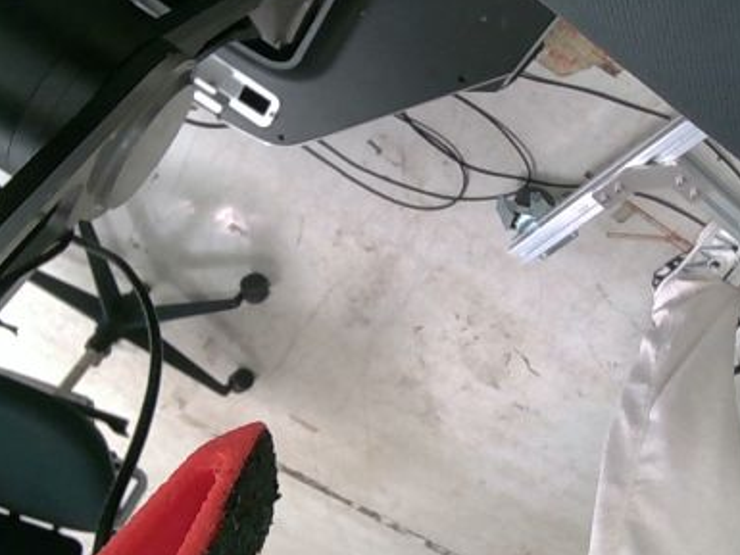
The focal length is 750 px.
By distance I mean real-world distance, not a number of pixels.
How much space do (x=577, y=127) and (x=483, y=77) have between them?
0.431 meters

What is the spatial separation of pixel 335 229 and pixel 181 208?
390 mm

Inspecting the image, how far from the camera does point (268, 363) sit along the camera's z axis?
212.3 cm

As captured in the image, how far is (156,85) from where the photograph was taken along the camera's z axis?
0.458 meters

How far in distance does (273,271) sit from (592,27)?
1675 millimetres

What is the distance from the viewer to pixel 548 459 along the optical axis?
6.501ft

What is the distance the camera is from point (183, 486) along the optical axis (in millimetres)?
84

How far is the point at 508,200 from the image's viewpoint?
1.325 metres

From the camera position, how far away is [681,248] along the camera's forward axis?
1334 mm

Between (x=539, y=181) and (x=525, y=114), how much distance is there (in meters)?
0.145

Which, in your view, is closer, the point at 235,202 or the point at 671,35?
the point at 671,35

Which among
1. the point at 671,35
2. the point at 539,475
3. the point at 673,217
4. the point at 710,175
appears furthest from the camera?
the point at 539,475

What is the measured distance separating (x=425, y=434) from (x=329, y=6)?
1.487 meters

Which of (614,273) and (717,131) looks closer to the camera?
(717,131)

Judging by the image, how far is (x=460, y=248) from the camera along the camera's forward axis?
1.541 m

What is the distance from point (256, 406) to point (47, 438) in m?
0.920

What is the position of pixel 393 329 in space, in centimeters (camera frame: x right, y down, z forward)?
(6.0, 12.5, 181.4)

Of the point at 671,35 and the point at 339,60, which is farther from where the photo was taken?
the point at 339,60

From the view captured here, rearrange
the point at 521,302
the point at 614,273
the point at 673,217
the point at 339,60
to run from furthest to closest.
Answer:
the point at 521,302 > the point at 614,273 > the point at 673,217 > the point at 339,60

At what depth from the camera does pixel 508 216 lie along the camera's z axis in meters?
1.317

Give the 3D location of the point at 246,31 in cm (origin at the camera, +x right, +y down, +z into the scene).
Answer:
(-12.1, -24.6, 75.5)

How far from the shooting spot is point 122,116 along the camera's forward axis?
17.22 inches

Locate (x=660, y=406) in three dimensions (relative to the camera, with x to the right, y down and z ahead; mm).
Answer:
(347, 155, 856)
